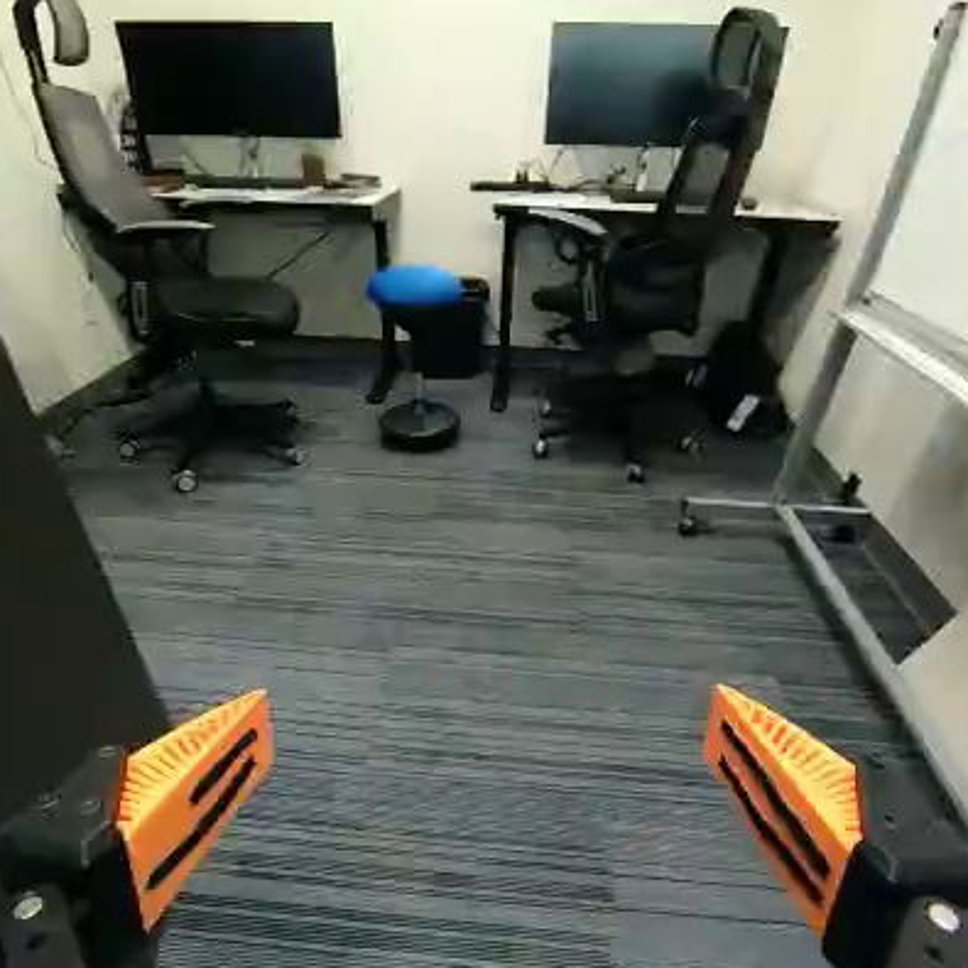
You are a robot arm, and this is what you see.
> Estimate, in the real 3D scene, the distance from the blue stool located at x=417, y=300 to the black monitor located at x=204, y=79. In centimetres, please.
about 135.2 cm
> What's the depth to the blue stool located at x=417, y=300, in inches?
about 72.3 in
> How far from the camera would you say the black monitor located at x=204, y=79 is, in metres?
about 2.175 m
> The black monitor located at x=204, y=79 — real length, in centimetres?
about 80.8 cm
